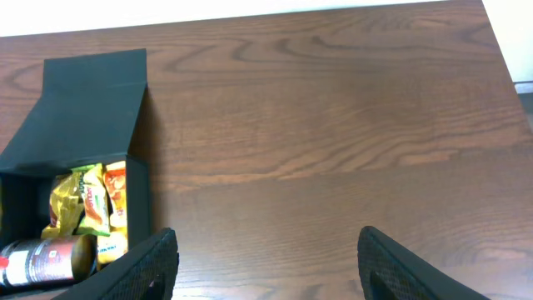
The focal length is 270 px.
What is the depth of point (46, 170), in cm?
42.6
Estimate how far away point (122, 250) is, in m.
0.424
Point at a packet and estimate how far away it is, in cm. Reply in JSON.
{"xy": [95, 221], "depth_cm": 42.5}
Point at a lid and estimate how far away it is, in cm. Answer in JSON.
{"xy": [77, 128], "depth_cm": 44.9}
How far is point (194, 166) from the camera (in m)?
0.491
